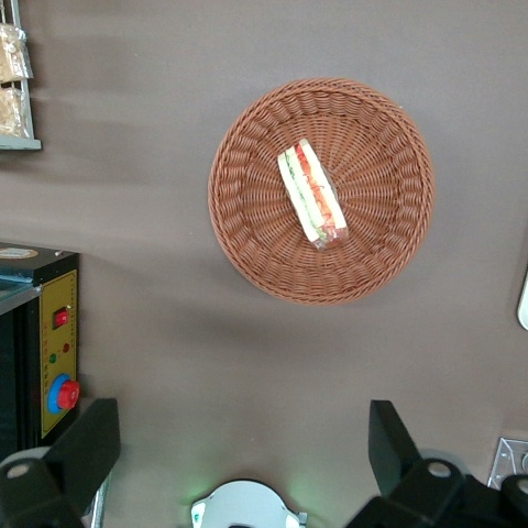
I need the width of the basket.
29.0 centimetres
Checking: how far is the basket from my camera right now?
57.6 centimetres
